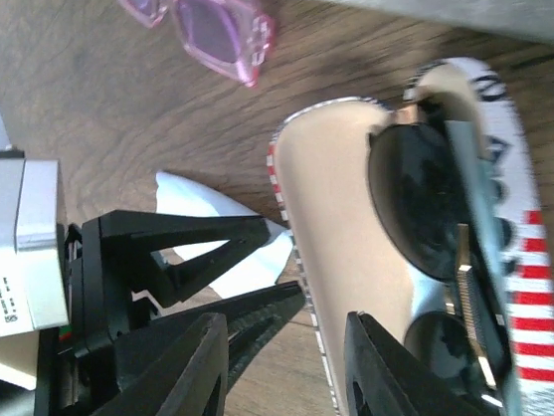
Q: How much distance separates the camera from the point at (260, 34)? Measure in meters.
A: I'd estimate 0.187 m.
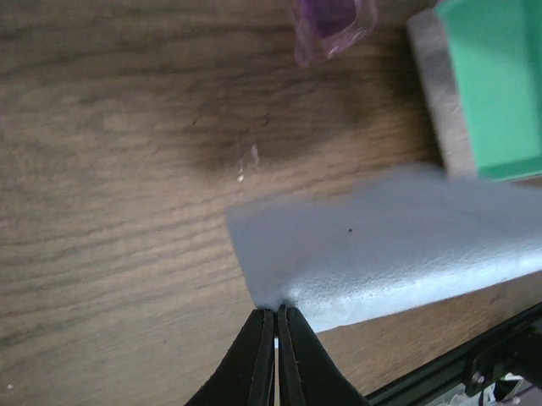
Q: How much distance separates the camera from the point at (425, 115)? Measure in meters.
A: I'd estimate 0.265 m.
